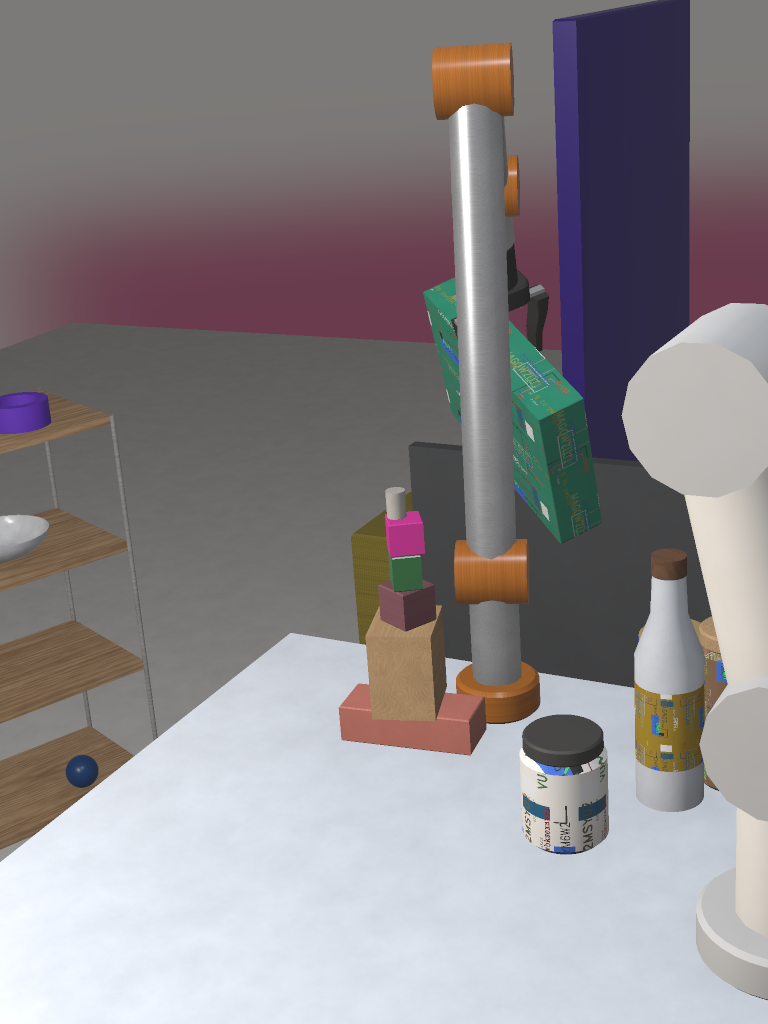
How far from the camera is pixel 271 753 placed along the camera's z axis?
1.473 metres

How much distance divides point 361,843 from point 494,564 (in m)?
0.302

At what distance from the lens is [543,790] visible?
125.4 cm

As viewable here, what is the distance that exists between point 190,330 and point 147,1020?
6.072 meters

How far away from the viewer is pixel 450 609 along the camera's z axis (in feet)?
6.698

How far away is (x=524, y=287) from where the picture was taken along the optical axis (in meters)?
1.697

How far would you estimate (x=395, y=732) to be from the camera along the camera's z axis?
1.462 meters

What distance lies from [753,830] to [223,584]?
3.103m

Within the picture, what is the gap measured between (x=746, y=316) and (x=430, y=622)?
524 mm

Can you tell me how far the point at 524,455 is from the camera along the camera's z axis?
1.768 meters

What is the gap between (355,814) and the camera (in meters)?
1.358

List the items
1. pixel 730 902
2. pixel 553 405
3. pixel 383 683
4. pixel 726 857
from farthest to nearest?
1. pixel 553 405
2. pixel 383 683
3. pixel 726 857
4. pixel 730 902

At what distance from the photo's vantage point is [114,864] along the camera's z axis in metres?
1.308

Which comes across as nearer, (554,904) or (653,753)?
(554,904)

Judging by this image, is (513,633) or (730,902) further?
(513,633)

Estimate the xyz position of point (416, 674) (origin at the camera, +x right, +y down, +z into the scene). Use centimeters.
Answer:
(3.0, 15.2, 141.9)

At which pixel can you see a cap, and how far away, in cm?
(396,503), 139.3 cm

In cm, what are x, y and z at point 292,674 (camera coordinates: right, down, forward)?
(-9.9, 17.5, 163.3)
